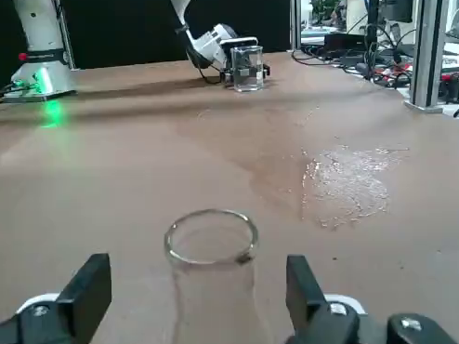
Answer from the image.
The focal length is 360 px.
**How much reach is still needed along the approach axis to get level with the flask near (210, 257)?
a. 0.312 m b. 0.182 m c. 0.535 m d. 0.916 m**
b

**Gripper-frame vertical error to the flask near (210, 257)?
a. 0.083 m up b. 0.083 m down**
b

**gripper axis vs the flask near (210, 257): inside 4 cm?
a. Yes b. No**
b

